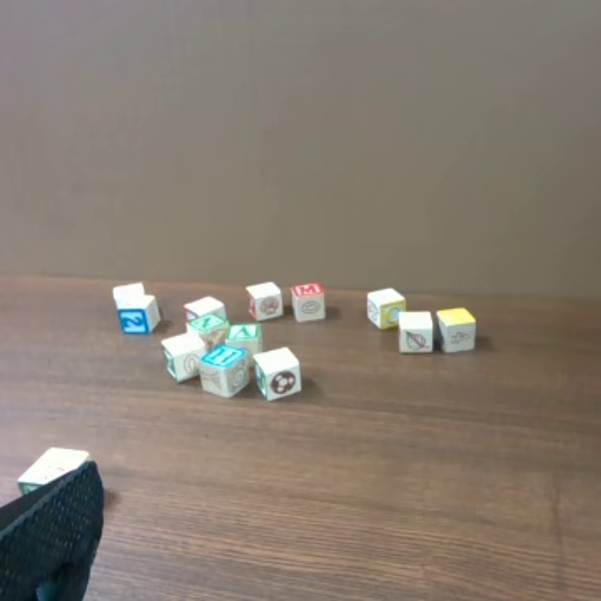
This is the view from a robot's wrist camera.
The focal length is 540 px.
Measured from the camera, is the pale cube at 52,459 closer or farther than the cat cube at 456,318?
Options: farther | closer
closer

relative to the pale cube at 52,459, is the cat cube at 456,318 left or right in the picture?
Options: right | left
right

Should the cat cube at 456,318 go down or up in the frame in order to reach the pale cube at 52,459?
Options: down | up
down

